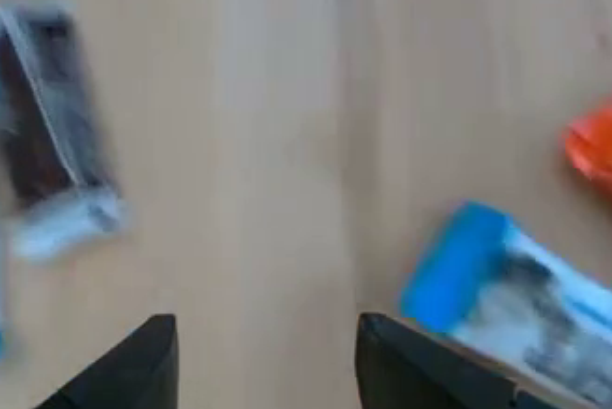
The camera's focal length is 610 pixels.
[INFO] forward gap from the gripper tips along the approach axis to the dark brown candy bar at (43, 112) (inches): 3.1
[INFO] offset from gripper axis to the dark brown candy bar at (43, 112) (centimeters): left: 6.1, then up: 2.8
